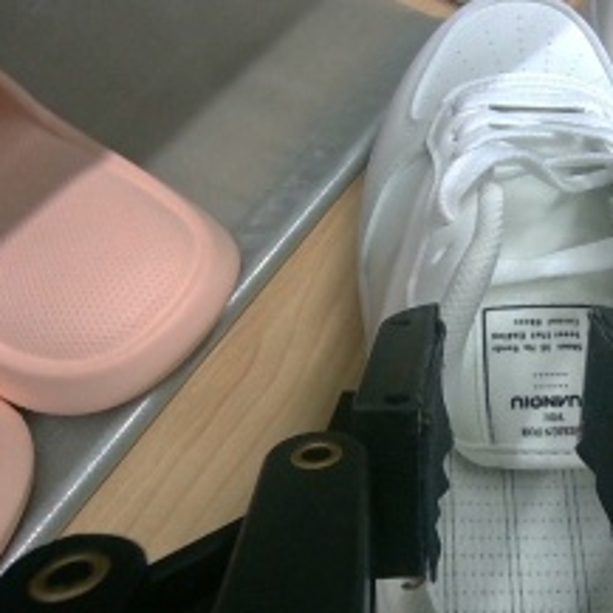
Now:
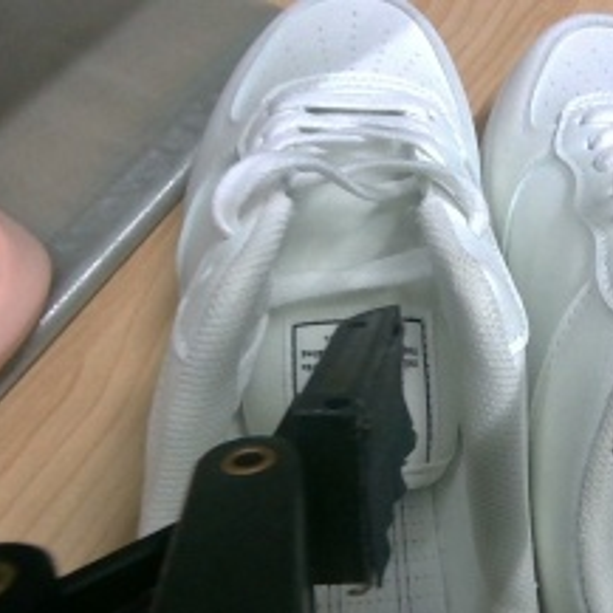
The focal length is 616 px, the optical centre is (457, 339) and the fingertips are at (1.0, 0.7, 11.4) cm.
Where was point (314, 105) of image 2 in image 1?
[498, 104]
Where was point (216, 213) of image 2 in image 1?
[441, 201]
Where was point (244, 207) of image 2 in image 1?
[463, 196]
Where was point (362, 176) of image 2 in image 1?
[558, 169]
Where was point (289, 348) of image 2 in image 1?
[480, 331]
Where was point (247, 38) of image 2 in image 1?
[403, 43]
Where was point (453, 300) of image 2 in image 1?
out of view
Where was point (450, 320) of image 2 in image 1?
out of view
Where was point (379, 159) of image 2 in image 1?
[570, 153]
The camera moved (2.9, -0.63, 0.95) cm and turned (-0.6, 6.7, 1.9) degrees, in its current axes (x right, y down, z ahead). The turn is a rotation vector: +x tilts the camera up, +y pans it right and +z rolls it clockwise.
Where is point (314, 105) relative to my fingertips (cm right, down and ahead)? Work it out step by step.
In image 1: (498, 104)
Lens distortion: small
With the camera's turn undone = (498, 104) rotated by (0.6, -6.7, -1.9) degrees = (418, 97)
Disparity in x = 418 − 314 = 104 px
Pixels from centre = 418 − 457 = -39 px
Depth = (focal length × move right − pixels from centre × move ahead) ÷ disparity = (616 × 2.9 − (-39) × 0.95) ÷ 104 = (1786.4 − (-37.05)) ÷ 104 = 1823.45 ÷ 104 = 17.5 cm
Right of the camera = (x − centre x) × depth ÷ focal length = (314 − 457) × 17.5 ÷ 616 = -4.1 cm
Down from the camera = (y − centre y) × depth ÷ focal length = (105 − 339) × 17.5 ÷ 616 = -6.6 cm
From the fingertips = (right, down, depth) − fingertips = (-4.1, -6.6, 17.5) − (1.0, 0.7, 11.4) = (-5.1, -7.3, 6.1) cm
Between the fingers? no
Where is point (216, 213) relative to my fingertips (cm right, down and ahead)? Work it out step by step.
In image 1: (441, 201)
Lens distortion: small
With the camera's turn undone = (441, 201) rotated by (0.6, -6.7, -1.9) degrees = (363, 195)
Disparity in x = 363 − 216 = 147 px
Pixels from centre = 363 − 457 = -94 px
Depth = (focal length × move right − pixels from centre × move ahead) ÷ disparity = (616 × 2.9 − (-94) × 0.95) ÷ 147 = (1786.4 − (-89.3)) ÷ 147 = 1875.7 ÷ 147 = 12.8 cm
Right of the camera = (x − centre x) × depth ÷ focal length = (216 − 457) × 12.8 ÷ 616 = -5.0 cm
Down from the camera = (y − centre y) × depth ÷ focal length = (213 − 339) × 12.8 ÷ 616 = -2.6 cm
From the fingertips = (right, down, depth) − fingertips = (-5.0, -2.6, 12.8) − (1.0, 0.7, 11.4) = (-6.0, -3.3, 1.4) cm
Between the fingers? no
